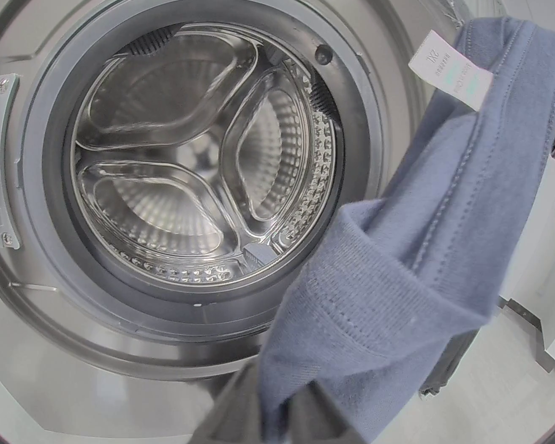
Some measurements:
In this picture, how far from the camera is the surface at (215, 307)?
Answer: 25.5 centimetres.
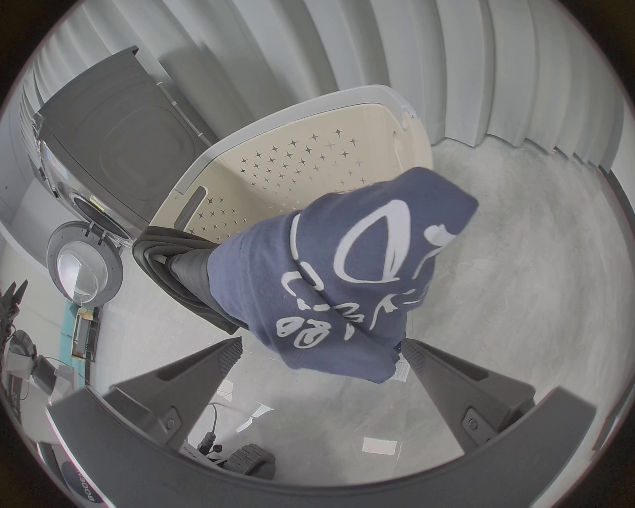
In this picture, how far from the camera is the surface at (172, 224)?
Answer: 26.2 centimetres.
